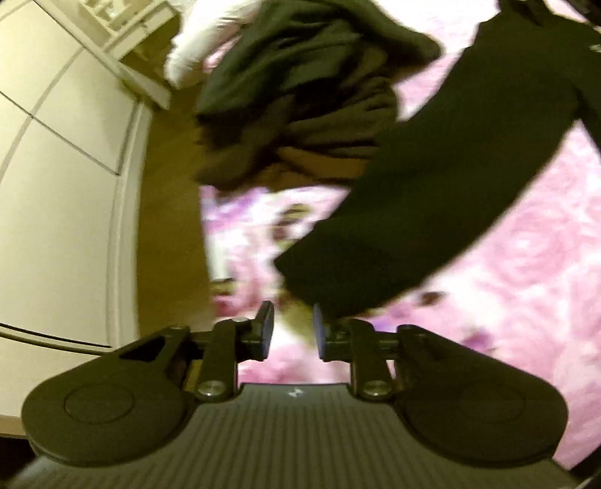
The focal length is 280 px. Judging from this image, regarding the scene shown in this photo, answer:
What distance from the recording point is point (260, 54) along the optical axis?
0.770ft

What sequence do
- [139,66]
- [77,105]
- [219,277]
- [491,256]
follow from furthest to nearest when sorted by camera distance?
[139,66], [77,105], [219,277], [491,256]

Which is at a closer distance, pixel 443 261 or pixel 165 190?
pixel 443 261

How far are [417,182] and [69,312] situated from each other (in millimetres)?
1001

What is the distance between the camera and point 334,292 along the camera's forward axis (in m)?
0.225

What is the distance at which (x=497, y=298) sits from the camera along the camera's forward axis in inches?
7.52

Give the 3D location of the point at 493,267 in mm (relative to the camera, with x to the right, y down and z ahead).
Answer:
(169, 24, 202)

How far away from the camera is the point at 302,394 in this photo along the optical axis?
6.0 centimetres

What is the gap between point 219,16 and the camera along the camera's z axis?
1.554 ft

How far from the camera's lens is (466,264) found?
21.2 centimetres

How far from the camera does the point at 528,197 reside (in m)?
0.209

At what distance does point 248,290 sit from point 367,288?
11.7 cm

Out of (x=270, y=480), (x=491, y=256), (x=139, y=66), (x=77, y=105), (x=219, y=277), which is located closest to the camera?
(x=270, y=480)

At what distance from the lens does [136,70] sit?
3.709 ft

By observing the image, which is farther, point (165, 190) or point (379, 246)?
point (165, 190)

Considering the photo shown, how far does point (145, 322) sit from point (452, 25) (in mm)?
1245

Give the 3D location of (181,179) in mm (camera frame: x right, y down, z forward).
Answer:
(-497, -255, 1081)

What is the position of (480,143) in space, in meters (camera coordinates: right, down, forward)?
(0.184, -0.098, 0.230)

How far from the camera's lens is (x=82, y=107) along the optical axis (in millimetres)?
906

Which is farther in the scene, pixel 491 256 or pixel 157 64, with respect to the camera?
pixel 157 64

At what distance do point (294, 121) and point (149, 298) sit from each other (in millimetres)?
937

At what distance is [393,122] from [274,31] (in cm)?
15.9

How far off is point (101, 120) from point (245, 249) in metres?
1.329
